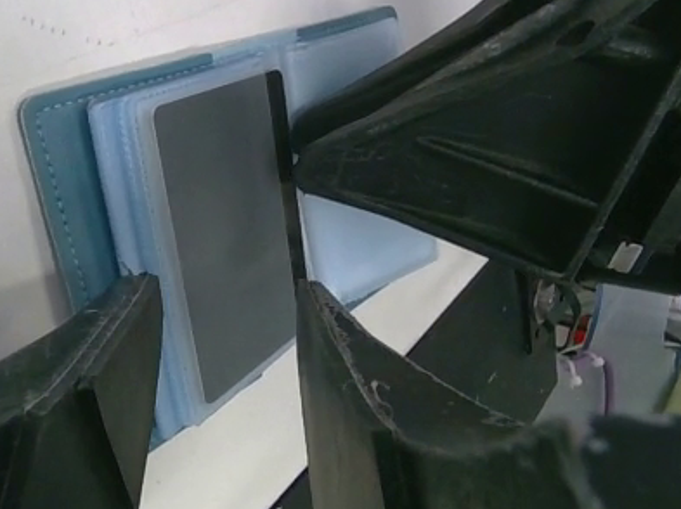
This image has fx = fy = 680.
How much approach distance remains between the fingertips and the grey card at [217, 135]? Reply in plain English.
The grey card at [217, 135]: 2.0 inches.
